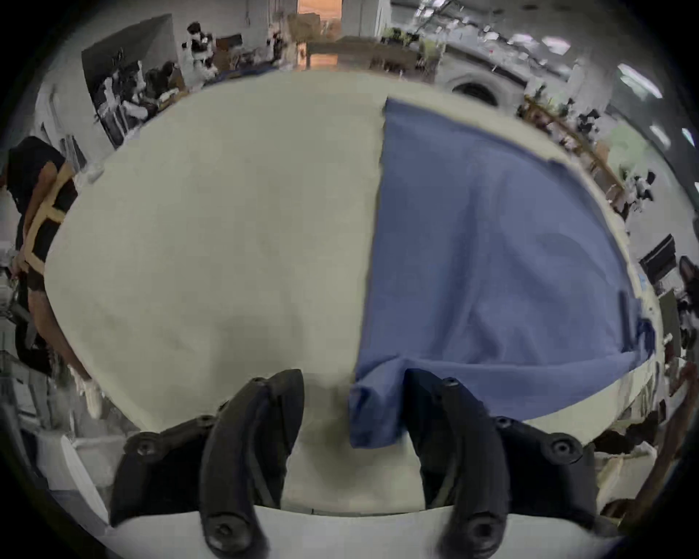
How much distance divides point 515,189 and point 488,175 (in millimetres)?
48

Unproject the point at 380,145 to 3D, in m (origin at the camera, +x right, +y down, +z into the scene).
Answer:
(0.037, -0.159, 0.209)

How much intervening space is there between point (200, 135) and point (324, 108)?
0.202m

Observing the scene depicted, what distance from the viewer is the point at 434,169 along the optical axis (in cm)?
19.8

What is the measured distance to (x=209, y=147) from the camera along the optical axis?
19.7cm

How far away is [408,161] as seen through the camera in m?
0.198

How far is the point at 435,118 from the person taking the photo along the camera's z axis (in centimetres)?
26.2

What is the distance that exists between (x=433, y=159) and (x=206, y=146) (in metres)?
0.294

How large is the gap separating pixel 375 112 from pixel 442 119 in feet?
0.388

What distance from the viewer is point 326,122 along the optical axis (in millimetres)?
228

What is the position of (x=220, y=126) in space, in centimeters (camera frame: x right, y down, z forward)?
(-20.4, -24.3, 22.5)

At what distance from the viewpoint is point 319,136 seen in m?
0.209

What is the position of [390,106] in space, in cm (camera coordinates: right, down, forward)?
(6.5, -27.9, 25.4)

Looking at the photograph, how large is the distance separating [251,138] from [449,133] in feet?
0.976

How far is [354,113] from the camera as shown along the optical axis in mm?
251

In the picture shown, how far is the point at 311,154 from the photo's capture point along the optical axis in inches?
7.53

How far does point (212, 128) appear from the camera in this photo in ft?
0.730

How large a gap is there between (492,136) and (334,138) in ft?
0.994
